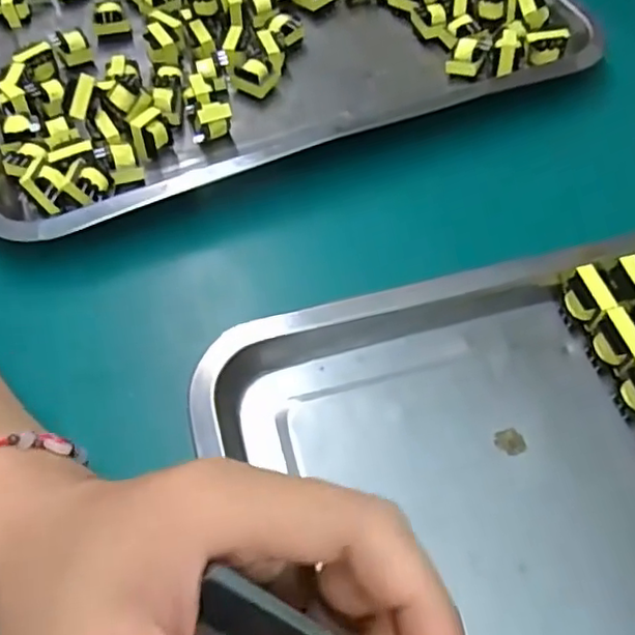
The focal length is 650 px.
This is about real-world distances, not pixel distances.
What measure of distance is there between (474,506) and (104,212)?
222 millimetres

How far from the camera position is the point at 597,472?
28.0cm

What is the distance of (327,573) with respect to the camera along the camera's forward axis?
6.69 inches

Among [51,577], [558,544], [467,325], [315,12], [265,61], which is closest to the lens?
[51,577]

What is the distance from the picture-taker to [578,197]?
43.0 cm

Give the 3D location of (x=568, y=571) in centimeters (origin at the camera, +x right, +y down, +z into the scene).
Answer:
(9.6, 9.8, 25.8)

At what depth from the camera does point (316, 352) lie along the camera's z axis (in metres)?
0.301

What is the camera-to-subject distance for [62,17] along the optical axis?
0.468 metres

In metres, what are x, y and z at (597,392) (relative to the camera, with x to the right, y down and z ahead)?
(0.124, 0.034, 0.299)

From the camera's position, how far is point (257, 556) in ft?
0.522

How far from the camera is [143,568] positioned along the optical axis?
158mm

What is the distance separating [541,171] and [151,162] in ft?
0.788

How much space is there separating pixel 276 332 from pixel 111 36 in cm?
27.3

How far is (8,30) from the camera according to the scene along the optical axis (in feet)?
1.488

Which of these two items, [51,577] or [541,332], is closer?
[51,577]

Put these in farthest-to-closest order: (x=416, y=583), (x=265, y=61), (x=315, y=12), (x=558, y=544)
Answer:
(x=315, y=12) → (x=265, y=61) → (x=558, y=544) → (x=416, y=583)

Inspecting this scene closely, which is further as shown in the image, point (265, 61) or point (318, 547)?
point (265, 61)

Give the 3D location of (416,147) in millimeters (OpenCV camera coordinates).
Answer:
(55, -96, 371)

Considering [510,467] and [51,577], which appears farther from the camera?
[510,467]

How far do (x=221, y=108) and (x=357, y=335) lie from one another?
0.160 meters

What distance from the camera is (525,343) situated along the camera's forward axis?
1.017ft

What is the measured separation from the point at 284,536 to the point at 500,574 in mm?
135

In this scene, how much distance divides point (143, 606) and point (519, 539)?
0.164 meters
